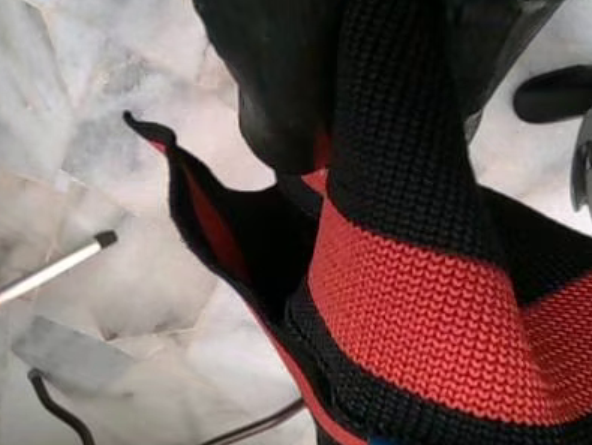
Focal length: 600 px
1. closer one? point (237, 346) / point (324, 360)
point (324, 360)
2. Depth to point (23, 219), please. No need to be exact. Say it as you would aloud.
forty-one inches
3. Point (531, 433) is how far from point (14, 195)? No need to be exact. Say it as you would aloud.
forty-three inches
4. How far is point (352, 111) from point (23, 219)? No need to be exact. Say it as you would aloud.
forty-three inches
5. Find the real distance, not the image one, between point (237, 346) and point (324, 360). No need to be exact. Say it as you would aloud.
forty-one inches
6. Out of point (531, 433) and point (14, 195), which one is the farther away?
point (14, 195)
